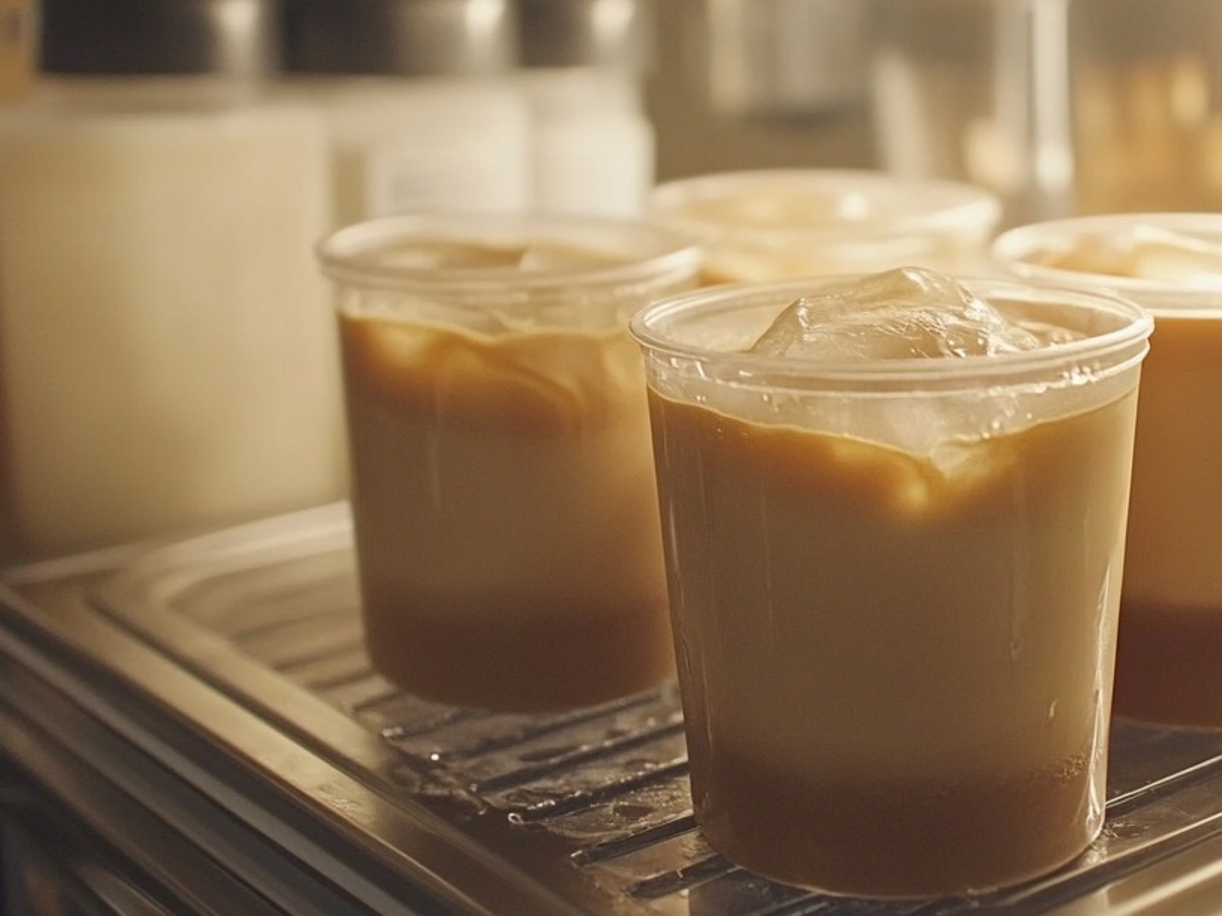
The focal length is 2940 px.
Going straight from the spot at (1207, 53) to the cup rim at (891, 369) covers 11 inches.
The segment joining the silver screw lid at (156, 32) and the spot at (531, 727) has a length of 9 inches.
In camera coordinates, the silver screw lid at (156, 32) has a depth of 29 inches.
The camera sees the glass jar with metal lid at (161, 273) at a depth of 30 inches.
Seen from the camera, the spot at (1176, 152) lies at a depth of 31 inches.
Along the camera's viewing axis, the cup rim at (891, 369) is 21 inches out.
